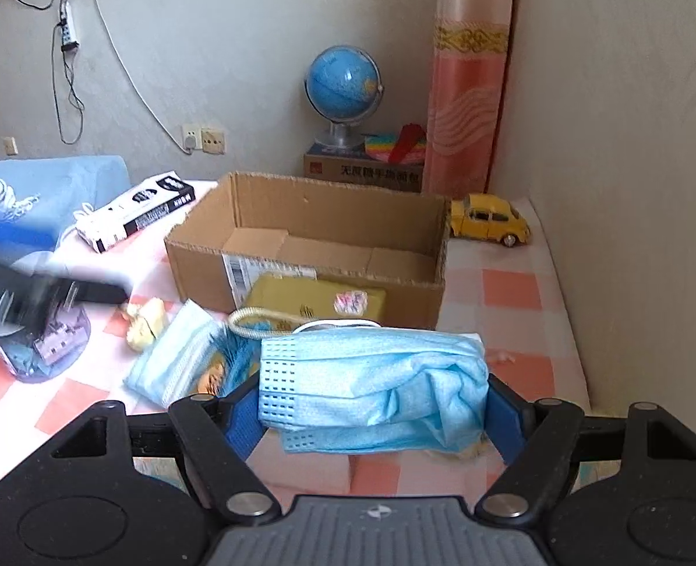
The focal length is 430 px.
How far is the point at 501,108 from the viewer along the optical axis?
0.83 m

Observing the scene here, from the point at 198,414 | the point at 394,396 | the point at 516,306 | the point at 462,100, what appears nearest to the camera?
the point at 198,414

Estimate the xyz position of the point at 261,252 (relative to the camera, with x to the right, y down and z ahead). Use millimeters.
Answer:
(-88, -31, 434)

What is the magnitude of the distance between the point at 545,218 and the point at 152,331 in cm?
44.7

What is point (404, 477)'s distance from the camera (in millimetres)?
252

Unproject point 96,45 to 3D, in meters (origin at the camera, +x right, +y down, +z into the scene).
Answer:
(-0.939, -0.854, 1.221)

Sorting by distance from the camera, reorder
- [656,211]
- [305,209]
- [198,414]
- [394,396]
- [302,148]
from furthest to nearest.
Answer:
[302,148] > [305,209] > [656,211] > [394,396] > [198,414]

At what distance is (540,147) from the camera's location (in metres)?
0.53

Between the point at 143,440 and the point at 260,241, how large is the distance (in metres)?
0.38

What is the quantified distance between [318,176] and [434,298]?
926 millimetres

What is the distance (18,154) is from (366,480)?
7.131 feet

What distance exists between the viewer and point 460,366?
0.390ft

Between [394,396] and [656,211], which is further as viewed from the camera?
[656,211]

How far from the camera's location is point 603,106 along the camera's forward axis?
32.1 centimetres

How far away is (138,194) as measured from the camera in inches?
20.44

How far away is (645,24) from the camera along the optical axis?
22.8 centimetres

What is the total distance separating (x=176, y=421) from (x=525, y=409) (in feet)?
0.25

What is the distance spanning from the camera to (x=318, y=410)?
11.3 centimetres

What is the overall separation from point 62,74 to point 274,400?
1839 mm

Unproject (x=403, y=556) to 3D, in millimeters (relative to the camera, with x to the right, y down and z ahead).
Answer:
(6, 34, 47)

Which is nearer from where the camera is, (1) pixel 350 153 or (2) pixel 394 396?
(2) pixel 394 396

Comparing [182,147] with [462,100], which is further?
[182,147]

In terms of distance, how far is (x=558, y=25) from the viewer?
44.2cm
